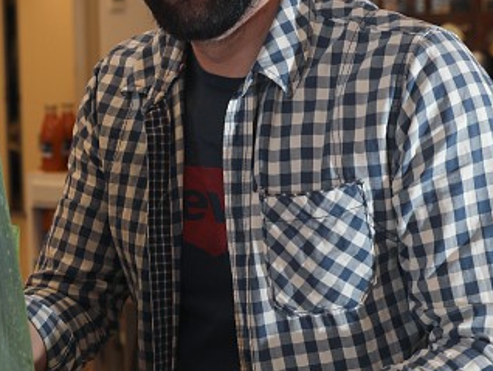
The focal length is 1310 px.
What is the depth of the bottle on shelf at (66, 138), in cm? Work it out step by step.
Opposite edges: (68, 105), (65, 171)
Actual size ≈ 27.8 cm
Size in the image = √((68 - 65)² + (171 - 105)²) = 66 px
Distance from the camera = focal length · actual size / size in the image = 1310 · 27.8 / 66 = 551.8 cm
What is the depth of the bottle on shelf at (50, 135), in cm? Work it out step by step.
Opposite edges: (49, 106), (49, 172)
Actual size ≈ 27.8 cm
Size in the image = 172 - 106 = 66 px
Distance from the camera = focal length · actual size / size in the image = 1310 · 27.8 / 66 = 551.8 cm
